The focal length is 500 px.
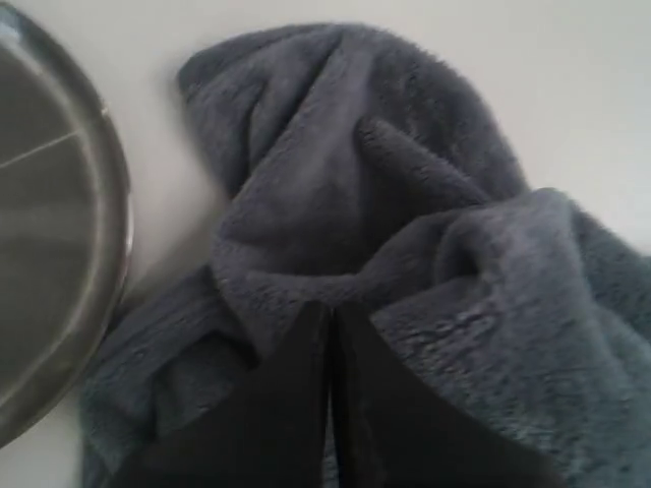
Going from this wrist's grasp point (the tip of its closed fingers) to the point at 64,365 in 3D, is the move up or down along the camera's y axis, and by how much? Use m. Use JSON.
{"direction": "down", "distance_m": 0.036}

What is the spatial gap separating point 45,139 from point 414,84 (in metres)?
0.183

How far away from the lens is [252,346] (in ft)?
0.741

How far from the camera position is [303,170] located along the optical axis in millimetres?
225

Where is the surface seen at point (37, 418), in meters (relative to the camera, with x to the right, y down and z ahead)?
(-0.140, 0.095, 0.246)

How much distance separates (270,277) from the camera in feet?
0.651

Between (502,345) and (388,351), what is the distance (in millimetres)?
54

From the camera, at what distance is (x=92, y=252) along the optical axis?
0.249 meters

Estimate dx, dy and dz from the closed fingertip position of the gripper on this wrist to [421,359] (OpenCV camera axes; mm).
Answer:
(24, 2, 13)

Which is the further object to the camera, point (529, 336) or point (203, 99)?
point (203, 99)

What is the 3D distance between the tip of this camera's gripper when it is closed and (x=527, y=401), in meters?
0.054

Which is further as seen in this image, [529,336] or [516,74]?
[516,74]

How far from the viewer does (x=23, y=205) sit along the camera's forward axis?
9.83 inches

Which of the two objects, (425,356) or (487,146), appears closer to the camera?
(425,356)

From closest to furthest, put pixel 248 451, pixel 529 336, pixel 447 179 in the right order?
pixel 248 451, pixel 529 336, pixel 447 179

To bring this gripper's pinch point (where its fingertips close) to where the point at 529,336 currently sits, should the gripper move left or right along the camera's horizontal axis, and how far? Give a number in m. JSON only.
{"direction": "right", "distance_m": 0.052}

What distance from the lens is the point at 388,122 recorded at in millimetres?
248

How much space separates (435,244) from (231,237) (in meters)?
0.088

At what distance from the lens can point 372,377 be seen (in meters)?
0.081

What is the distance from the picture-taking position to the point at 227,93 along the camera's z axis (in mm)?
233

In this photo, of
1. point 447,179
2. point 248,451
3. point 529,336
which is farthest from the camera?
point 447,179

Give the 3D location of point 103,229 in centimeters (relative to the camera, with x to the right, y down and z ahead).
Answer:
(-10.9, 0.3, 24.9)

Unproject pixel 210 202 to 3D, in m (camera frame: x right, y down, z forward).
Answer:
(-0.058, -0.011, 0.253)

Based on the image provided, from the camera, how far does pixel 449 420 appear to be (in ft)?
0.220

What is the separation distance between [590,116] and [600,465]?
0.182 metres

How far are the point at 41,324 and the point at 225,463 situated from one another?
0.236m

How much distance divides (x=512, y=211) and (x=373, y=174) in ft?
0.314
